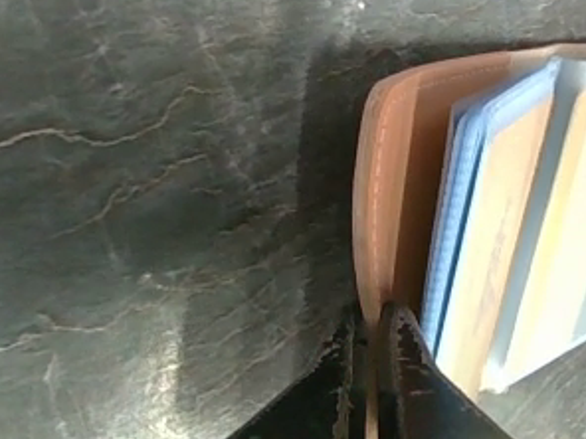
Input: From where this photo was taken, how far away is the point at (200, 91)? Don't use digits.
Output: Twelve centimetres.
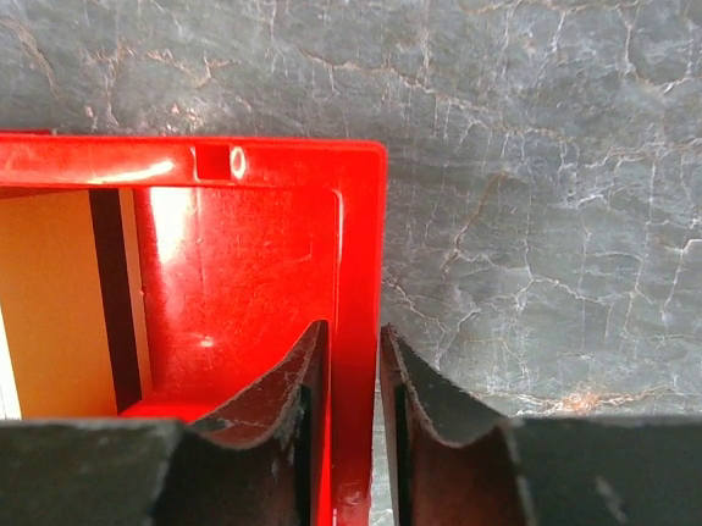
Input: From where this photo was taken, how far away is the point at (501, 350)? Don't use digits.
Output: Nineteen centimetres.
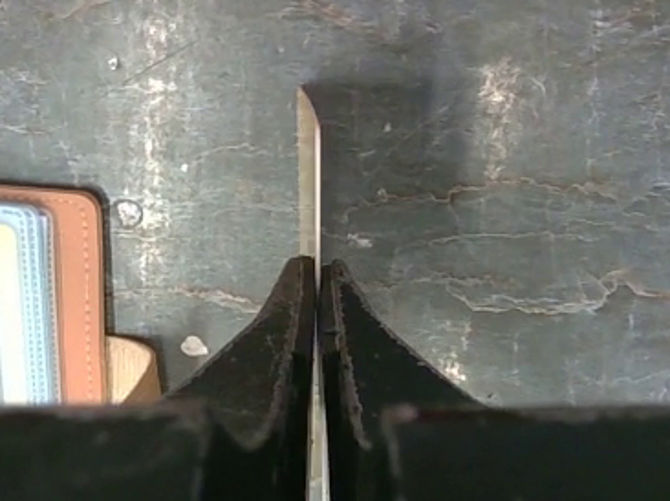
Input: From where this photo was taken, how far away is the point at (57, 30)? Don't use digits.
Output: Seventeen centimetres.
